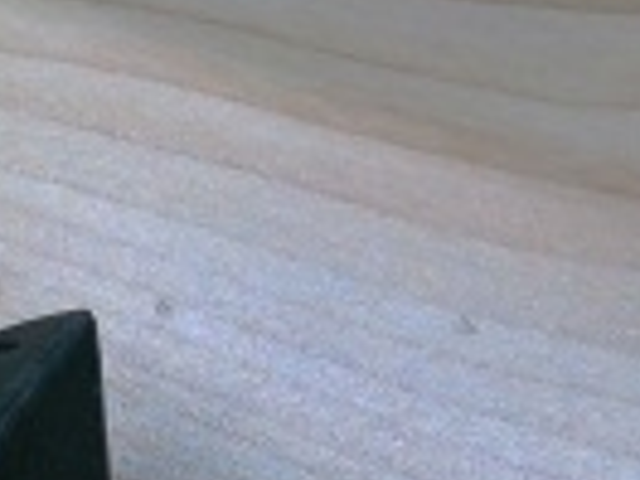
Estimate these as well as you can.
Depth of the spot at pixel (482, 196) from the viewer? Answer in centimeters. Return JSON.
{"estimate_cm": 12.7}
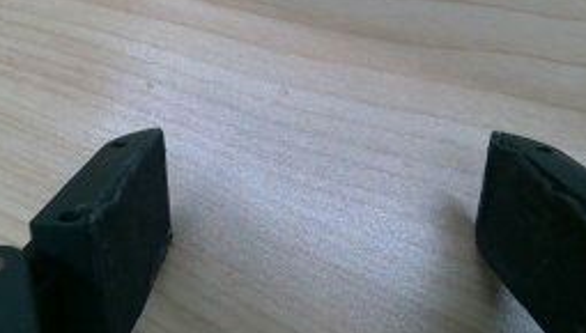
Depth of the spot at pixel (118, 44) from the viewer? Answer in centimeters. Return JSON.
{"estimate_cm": 13.0}
